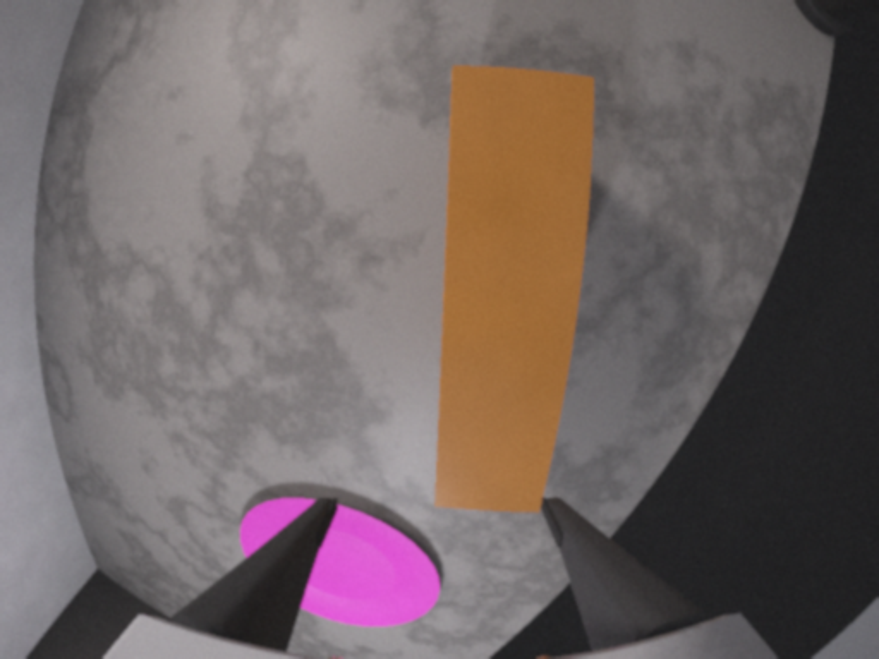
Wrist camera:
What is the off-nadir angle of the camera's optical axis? 19 deg
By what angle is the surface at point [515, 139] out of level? 0 deg
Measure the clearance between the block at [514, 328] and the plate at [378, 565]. 18.0cm
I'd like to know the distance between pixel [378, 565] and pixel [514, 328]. 40.4cm
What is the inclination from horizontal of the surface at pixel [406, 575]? 15 deg
